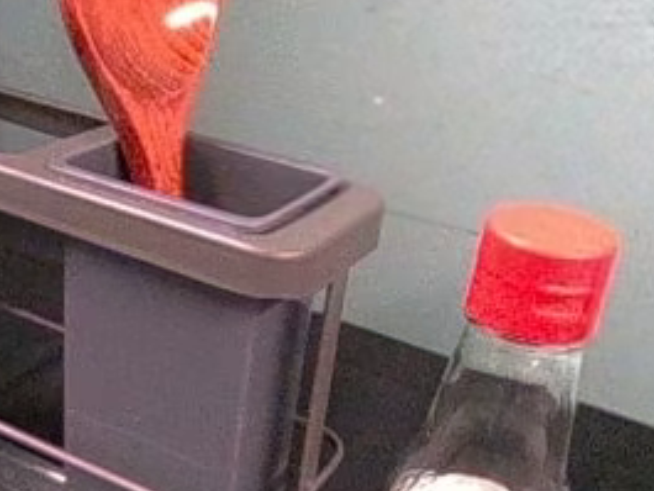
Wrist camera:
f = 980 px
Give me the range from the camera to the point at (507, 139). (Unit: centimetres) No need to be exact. 78 cm
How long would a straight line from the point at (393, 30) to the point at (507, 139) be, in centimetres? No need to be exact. 12 cm
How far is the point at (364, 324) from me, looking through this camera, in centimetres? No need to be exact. 89 cm
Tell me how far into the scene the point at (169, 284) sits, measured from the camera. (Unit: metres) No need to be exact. 0.24 m
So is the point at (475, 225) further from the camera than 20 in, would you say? yes
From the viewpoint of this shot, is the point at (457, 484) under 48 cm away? yes
